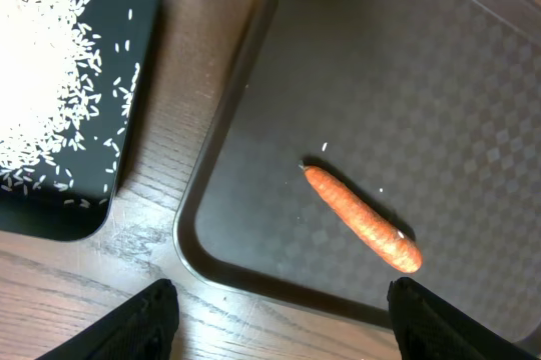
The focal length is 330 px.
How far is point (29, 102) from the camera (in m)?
0.218
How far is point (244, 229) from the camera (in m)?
0.262
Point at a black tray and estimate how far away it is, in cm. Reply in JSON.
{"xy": [446, 108], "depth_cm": 27.2}
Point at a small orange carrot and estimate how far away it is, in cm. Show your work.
Location: (382, 236)
Endpoints: (303, 169), (418, 267)
Size in pixels = sqrt((418 - 303)^2 + (267 - 169)^2) = 151 px
Physical size ≈ 12.7 cm
Depth = focal length * physical size / size in pixels = 330 * 12.7 / 151 = 27.8 cm
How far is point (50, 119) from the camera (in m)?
0.222
